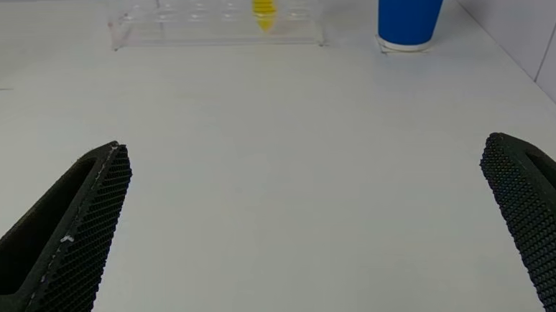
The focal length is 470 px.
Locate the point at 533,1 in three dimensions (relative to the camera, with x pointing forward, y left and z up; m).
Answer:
(0.456, -0.245, 0.149)

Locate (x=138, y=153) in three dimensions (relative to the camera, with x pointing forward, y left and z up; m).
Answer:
(0.364, 0.109, 0.001)

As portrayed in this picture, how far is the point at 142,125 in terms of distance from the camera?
1.299ft

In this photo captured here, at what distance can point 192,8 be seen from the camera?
54.7cm

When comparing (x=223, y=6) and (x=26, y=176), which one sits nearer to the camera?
(x=26, y=176)

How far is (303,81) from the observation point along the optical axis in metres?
0.46

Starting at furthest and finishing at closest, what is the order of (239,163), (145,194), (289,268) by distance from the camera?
1. (239,163)
2. (145,194)
3. (289,268)

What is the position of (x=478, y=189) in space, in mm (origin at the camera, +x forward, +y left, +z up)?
(328, -140, -24)

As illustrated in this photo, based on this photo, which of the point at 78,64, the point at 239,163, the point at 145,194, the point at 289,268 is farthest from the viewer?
the point at 78,64

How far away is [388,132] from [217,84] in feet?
0.56

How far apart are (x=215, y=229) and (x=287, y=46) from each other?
28.6 cm

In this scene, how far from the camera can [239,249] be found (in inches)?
11.20

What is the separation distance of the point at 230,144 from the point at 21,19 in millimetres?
412

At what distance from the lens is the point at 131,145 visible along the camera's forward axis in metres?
0.37

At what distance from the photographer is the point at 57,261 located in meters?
0.08

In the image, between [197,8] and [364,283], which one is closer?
[364,283]

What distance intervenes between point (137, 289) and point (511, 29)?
45.4 cm

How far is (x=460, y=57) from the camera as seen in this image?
1.641 ft

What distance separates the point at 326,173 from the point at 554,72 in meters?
0.24

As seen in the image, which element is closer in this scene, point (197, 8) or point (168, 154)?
point (168, 154)

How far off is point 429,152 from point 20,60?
17.03 inches

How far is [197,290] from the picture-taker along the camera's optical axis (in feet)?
0.85

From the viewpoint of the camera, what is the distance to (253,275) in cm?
26.8
